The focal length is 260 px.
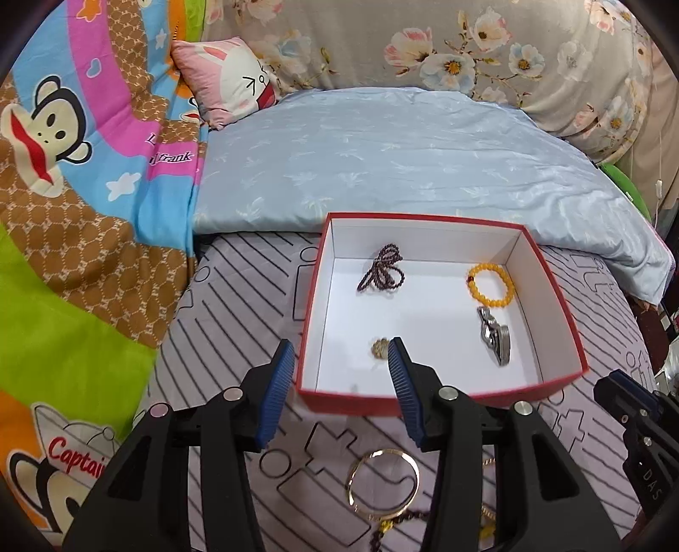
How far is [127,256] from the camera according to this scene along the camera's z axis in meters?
0.267

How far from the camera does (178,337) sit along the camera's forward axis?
0.777 feet

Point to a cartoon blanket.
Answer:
[76,191]

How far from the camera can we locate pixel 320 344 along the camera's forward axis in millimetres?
221

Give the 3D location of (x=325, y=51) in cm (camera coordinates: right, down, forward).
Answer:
(-5.1, -81.3, 68.5)

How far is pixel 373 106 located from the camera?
26.77 inches

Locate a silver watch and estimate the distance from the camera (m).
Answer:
[494,335], 0.215 m

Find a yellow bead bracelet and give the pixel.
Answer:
(492, 284)

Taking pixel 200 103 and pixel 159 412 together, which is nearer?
pixel 159 412

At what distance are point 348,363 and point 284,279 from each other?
12.1 centimetres

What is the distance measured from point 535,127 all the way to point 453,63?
0.417m

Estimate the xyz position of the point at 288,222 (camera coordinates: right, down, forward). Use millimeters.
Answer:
(-64, -66, 315)

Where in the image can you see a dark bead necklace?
(382, 274)

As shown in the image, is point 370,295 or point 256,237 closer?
point 370,295

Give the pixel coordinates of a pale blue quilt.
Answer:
(403,156)

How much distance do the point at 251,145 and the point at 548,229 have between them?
57.3 cm

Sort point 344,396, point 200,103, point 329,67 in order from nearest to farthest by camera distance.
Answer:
point 344,396 → point 200,103 → point 329,67

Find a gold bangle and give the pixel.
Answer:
(384, 482)

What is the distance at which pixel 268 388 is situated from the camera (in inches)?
3.18

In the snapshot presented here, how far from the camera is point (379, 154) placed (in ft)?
1.388

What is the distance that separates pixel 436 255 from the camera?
0.948 ft

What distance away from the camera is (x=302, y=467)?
16.1 cm

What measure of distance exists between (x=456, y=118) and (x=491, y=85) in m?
0.373
